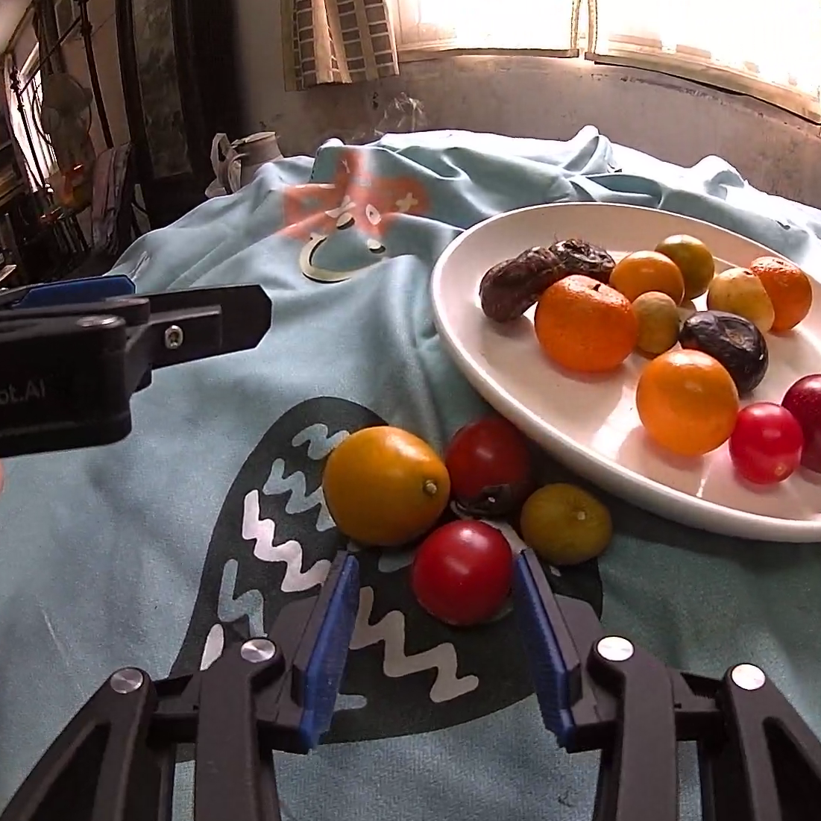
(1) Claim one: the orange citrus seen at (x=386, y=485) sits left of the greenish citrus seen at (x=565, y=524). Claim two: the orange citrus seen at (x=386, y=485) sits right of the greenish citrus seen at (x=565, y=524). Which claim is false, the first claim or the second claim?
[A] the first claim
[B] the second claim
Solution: B
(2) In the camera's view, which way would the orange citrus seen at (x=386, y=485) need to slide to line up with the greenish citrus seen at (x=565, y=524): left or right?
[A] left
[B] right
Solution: B
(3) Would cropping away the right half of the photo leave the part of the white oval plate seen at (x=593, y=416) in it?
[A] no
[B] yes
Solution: A
